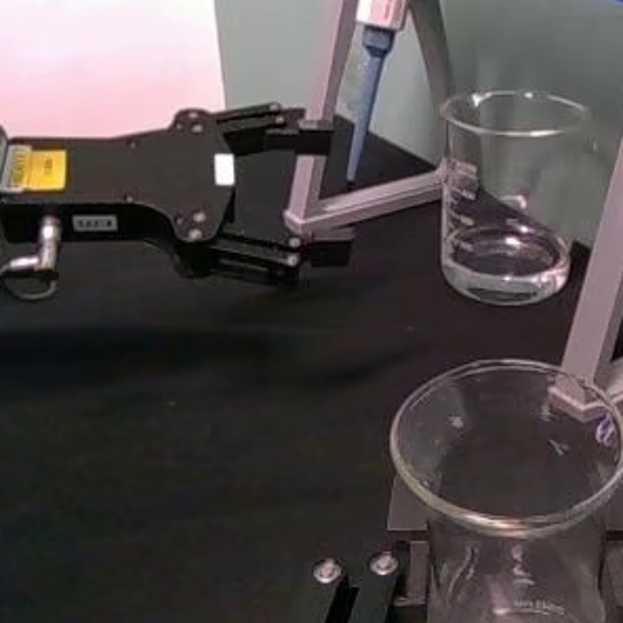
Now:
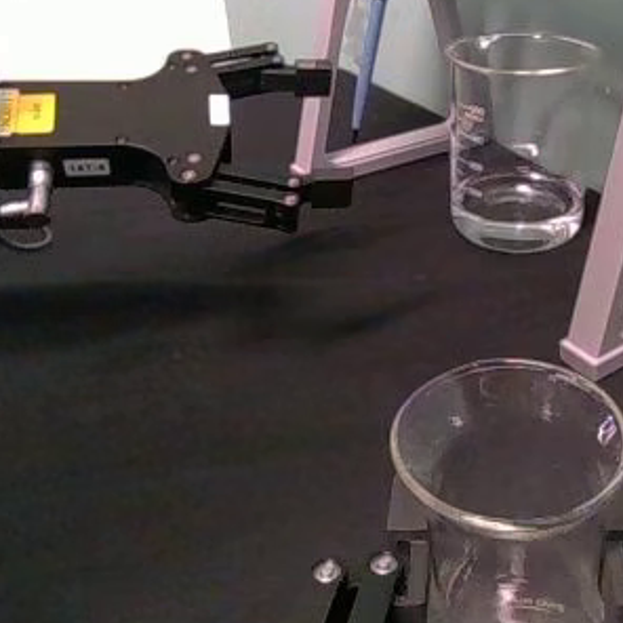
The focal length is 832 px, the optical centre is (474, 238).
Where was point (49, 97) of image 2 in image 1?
[60, 154]
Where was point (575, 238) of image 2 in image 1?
[561, 291]
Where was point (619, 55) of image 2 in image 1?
[607, 117]
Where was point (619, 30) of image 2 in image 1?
[607, 90]
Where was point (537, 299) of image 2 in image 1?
[525, 353]
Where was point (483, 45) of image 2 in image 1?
[475, 102]
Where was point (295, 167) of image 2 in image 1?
[290, 216]
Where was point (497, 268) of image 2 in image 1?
[486, 320]
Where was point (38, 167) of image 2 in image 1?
[49, 223]
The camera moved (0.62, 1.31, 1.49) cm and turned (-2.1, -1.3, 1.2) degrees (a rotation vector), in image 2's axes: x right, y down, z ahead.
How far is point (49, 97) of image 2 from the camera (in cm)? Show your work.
Same point in image 1: (60, 154)
Lens distortion: small
With the camera's turn undone = (60, 154) rotated by (2.1, 1.3, -1.2) degrees = (80, 133)
Disparity in y = 133 − 97 = 36 px
Pixels from centre = 133 − 238 = -105 px
Depth = (focal length × move down − pixels from centre × move ahead) ÷ disparity = (832 × 1.31 − (-105) × 1.49) ÷ 36 = (1089.92 − (-156.45)) ÷ 36 = 1246.37 ÷ 36 = 34.6 cm
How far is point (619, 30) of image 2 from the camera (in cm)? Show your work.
Same point in image 1: (607, 90)
Lens distortion: small
With the camera's turn undone = (607, 90) rotated by (2.1, 1.3, -1.2) degrees = (624, 55)
Disparity in y = 55 − 30 = 25 px
Pixels from centre = 55 − 238 = -183 px
Depth = (focal length × move down − pixels from centre × move ahead) ÷ disparity = (832 × 1.31 − (-183) × 1.49) ÷ 25 = (1089.92 − (-272.67)) ÷ 25 = 1362.59 ÷ 25 = 54.5 cm
